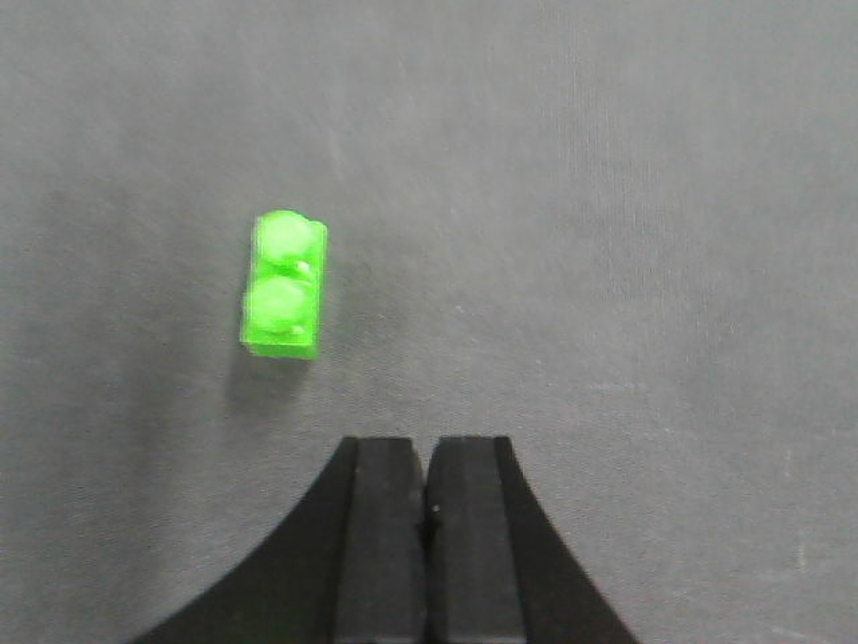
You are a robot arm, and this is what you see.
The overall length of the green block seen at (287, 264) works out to three inches.
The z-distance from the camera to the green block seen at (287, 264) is twelve inches.
